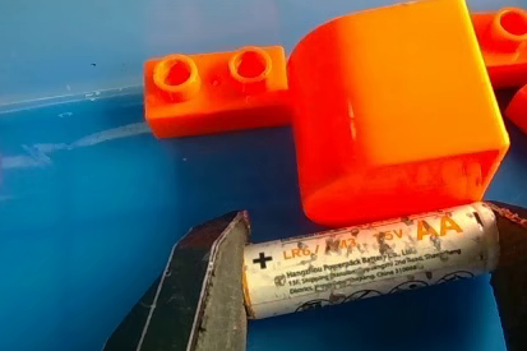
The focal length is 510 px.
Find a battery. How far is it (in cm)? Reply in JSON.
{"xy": [369, 261], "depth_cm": 9.0}
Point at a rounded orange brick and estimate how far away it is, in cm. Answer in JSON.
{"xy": [398, 118], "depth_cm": 8.0}
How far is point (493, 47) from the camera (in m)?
0.11
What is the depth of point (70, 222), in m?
0.11
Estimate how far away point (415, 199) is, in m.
0.09
